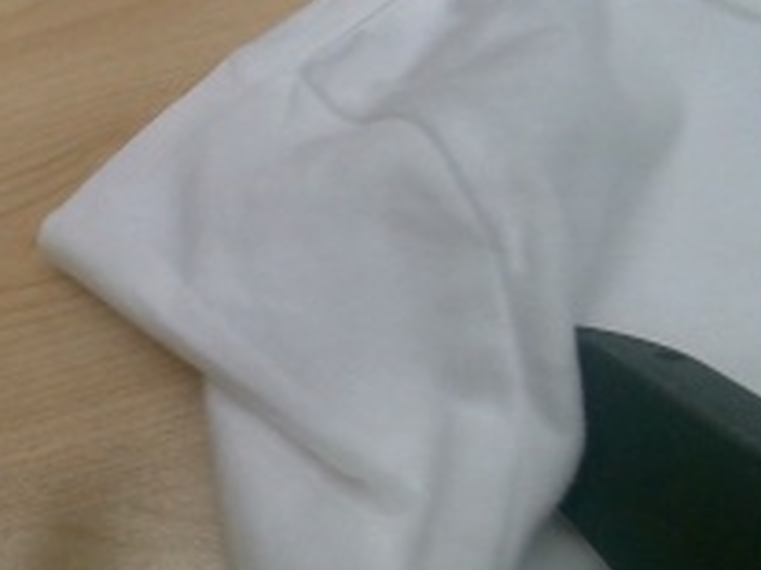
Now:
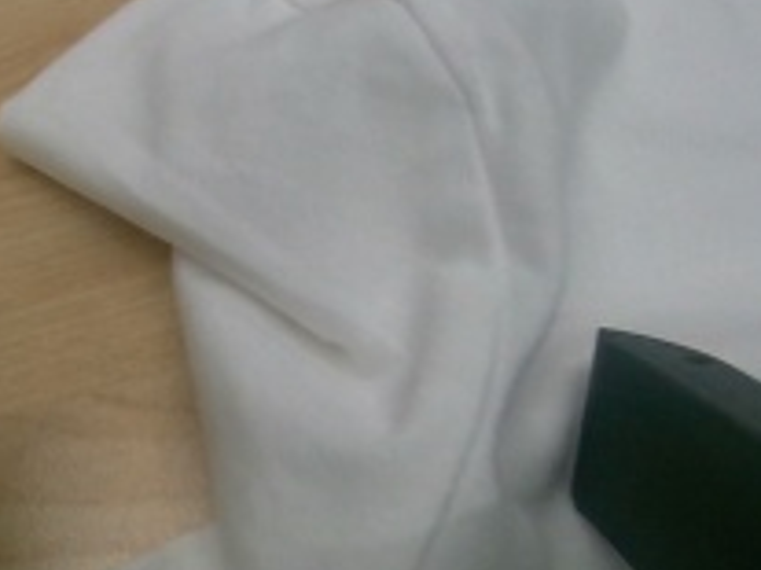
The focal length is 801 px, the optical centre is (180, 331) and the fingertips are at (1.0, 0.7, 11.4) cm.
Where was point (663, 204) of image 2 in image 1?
[709, 321]
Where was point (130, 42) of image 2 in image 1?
[170, 151]
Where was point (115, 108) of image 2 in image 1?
[151, 227]
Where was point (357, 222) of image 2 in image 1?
[380, 360]
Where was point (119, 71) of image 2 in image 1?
[158, 186]
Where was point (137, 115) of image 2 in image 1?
[171, 237]
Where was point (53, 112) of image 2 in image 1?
[93, 228]
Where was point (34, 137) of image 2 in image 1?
[74, 254]
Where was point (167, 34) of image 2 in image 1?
[206, 144]
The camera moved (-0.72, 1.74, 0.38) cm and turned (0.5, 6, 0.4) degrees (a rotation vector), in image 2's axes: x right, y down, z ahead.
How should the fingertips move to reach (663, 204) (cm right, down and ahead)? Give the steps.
Same point in image 1: (709, 321)
Lens distortion: small
With the camera's turn undone = (709, 321) rotated by (-0.5, -6, -0.4) degrees = (596, 325)
Shift in y = 325 - 204 = 121 px
Pixels from centre = 325 - 331 = -6 px
Depth = (focal length · move down - pixels from centre · move ahead) / shift = (801 · 1.74 - (-6) · 0.38) / 121 = (1393.74 - (-2.28)) / 121 = 1396.02 / 121 = 11.5 cm
Right of the camera = (x - centre x) · depth / focal length = (663 - 180) · 11.5 / 801 = 6.9 cm
Down from the camera = (y - centre y) · depth / focal length = (204 - 331) · 11.5 / 801 = -1.8 cm
From the fingertips = (right, down, depth) - fingertips = (6.9, -1.8, 11.5) - (1.0, 0.7, 11.4) = (5.9, -2.5, 0.1) cm
Would closing now pinch that exact spot? no
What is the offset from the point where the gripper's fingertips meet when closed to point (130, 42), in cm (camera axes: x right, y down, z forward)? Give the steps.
Same point in image 1: (170, 151)
Lens distortion: small
With the camera's turn undone = (170, 151) rotated by (-0.5, -6, -0.4) degrees = (85, 157)
Shift in y = 157 - 42 = 115 px
Pixels from centre = 157 - 331 = -174 px
Depth = (focal length · move down - pixels from centre · move ahead) / shift = (801 · 1.74 - (-174) · 0.38) / 115 = (1393.74 - (-66.12)) / 115 = 1459.86 / 115 = 12.7 cm
Right of the camera = (x - centre x) · depth / focal length = (130 - 180) · 12.7 / 801 = -0.8 cm
Down from the camera = (y - centre y) · depth / focal length = (42 - 331) · 12.7 / 801 = -4.6 cm
From the fingertips = (right, down, depth) - fingertips = (-0.8, -4.6, 12.7) - (1.0, 0.7, 11.4) = (-1.8, -5.3, 1.3) cm
Would closing now pinch that exact spot? no
